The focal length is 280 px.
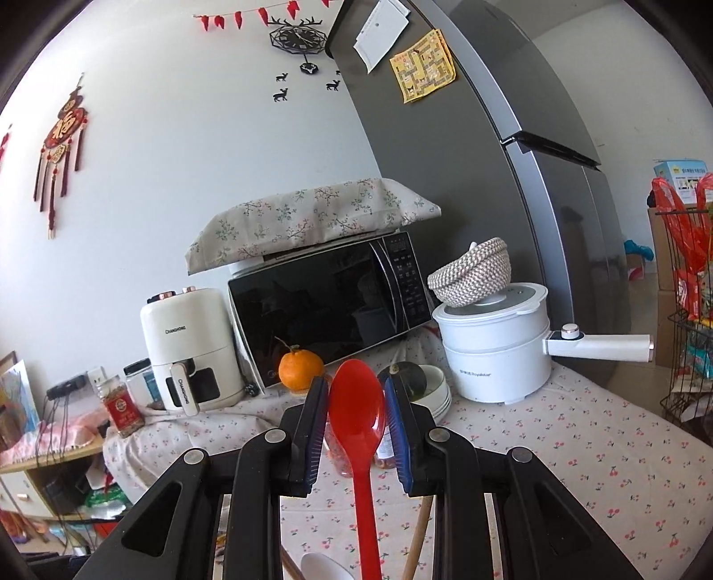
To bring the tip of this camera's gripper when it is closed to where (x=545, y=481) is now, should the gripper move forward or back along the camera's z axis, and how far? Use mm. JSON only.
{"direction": "back", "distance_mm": 81}

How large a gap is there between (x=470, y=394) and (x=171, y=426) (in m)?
0.651

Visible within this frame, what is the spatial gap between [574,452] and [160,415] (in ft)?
2.694

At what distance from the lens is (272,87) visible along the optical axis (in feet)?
2.705

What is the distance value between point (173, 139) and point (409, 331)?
109.3cm

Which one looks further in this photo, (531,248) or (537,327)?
(531,248)

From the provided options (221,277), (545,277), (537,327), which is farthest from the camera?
(221,277)

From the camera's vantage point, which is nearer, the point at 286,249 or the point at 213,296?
the point at 286,249

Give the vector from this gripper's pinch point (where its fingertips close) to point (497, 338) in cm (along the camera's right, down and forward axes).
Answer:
(22.0, 0.2, 26.8)

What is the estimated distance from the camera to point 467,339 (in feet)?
1.410

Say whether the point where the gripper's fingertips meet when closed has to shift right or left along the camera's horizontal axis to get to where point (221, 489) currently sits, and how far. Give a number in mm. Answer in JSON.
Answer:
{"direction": "left", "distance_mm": 40}

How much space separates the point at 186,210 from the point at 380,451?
90.3 cm

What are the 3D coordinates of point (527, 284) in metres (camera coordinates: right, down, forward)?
(0.346, -0.059, 0.483)

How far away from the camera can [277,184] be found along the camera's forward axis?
854 millimetres

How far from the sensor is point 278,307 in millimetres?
548

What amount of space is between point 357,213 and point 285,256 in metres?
0.187

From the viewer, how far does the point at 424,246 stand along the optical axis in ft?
2.925

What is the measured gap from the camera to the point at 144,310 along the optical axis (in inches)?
19.87

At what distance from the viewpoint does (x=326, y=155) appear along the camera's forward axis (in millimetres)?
906

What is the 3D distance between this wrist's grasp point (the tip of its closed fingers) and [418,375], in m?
0.373

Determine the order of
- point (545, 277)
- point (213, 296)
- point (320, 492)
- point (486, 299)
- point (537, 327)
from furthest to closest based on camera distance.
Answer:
point (213, 296)
point (545, 277)
point (486, 299)
point (537, 327)
point (320, 492)

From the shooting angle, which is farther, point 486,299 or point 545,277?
point 545,277

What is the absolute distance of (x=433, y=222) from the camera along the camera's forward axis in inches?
31.80

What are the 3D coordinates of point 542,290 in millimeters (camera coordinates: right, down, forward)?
(335, -43, 419)

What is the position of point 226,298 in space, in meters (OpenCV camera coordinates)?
(-0.348, -0.041, 0.665)

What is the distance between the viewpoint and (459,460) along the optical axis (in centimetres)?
6.1

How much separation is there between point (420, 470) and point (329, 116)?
3.922 ft
